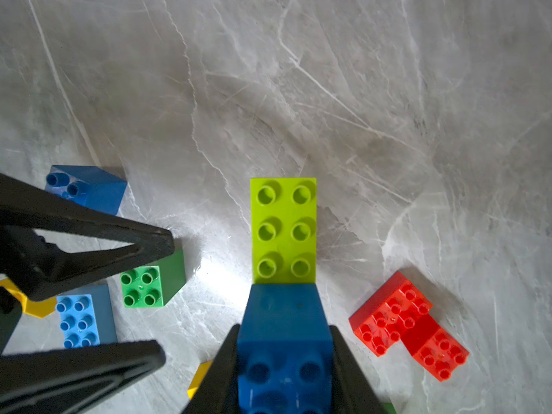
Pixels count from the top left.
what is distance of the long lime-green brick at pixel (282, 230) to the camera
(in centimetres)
11.1 cm
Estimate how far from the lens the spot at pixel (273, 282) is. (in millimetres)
113 mm
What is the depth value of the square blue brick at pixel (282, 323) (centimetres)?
8.6 cm
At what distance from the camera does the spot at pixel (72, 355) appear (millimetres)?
72 mm
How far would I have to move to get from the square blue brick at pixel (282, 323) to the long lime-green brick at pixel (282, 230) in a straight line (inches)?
1.5 in
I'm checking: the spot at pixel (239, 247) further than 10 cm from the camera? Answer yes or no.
yes
